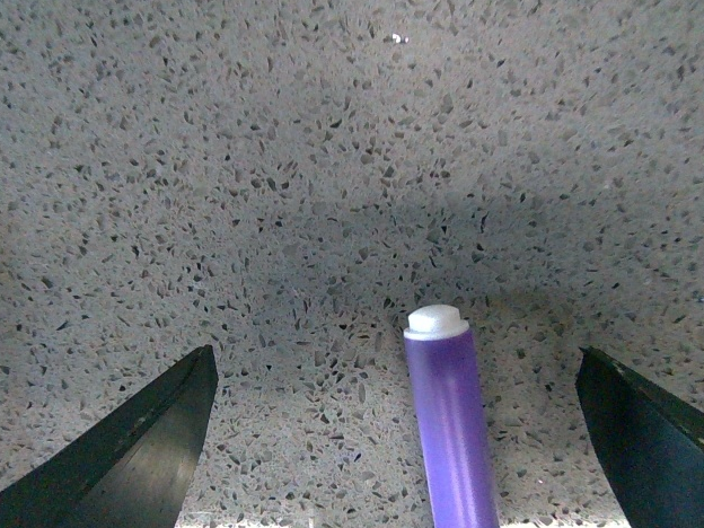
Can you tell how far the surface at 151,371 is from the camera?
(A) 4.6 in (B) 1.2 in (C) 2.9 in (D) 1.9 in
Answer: (A)
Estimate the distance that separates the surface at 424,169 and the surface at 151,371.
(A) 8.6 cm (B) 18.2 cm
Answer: (A)
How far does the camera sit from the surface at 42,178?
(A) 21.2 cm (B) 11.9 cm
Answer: (B)
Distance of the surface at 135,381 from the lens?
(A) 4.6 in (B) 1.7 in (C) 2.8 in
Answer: (A)
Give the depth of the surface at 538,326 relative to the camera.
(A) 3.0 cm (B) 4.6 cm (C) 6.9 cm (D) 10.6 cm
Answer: (D)
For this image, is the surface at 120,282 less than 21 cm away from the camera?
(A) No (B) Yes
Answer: (B)
